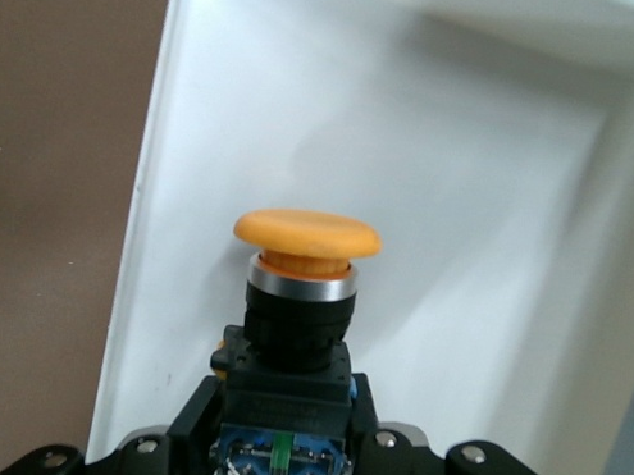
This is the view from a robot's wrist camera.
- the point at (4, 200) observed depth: 36 centimetres
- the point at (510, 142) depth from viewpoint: 18 centimetres
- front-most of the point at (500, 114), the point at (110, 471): The point at (110, 471)
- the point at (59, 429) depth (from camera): 42 centimetres
